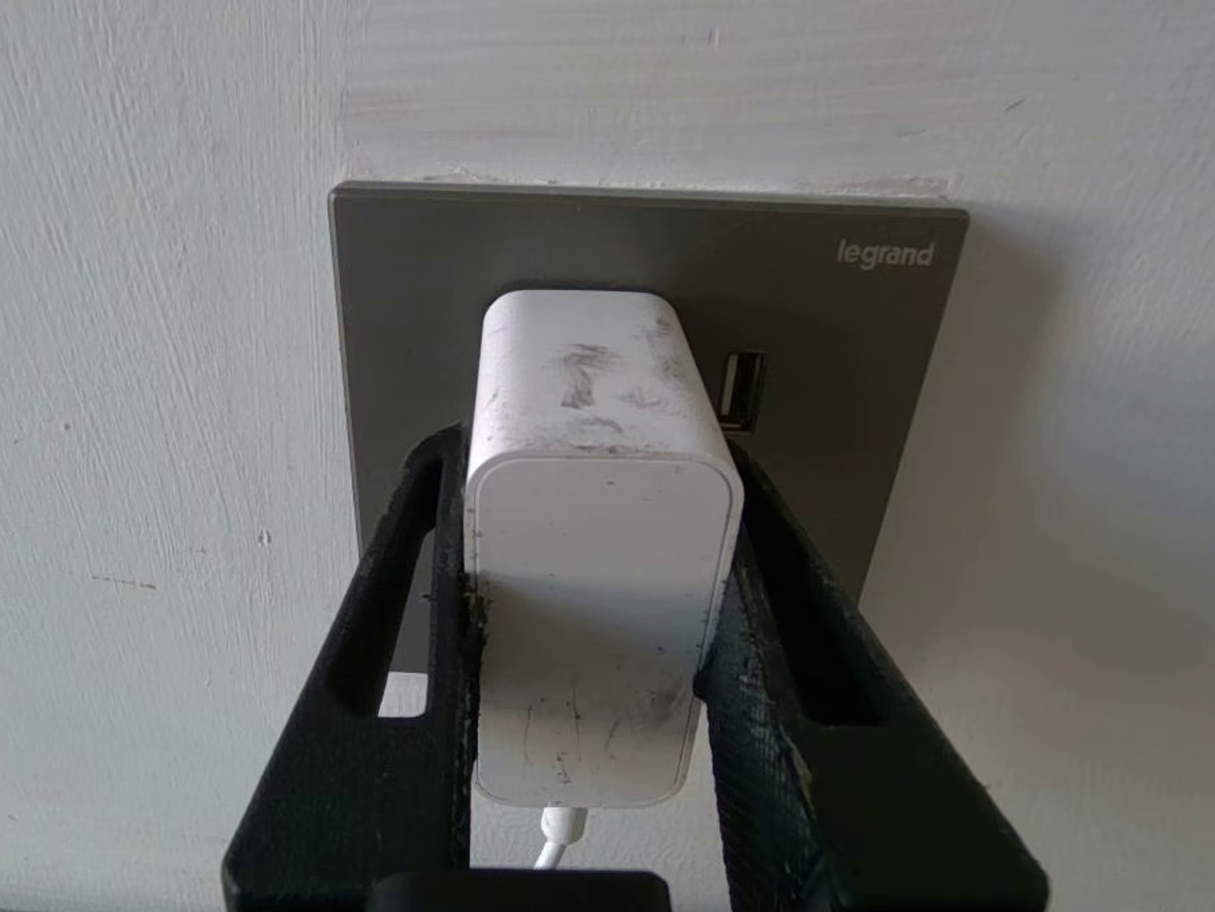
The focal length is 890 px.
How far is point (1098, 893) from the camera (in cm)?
21.0
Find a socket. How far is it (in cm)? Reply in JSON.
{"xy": [851, 348], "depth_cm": 13.2}
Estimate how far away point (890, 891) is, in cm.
6.5
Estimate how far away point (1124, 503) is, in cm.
15.6
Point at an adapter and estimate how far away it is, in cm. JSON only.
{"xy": [600, 537], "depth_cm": 9.6}
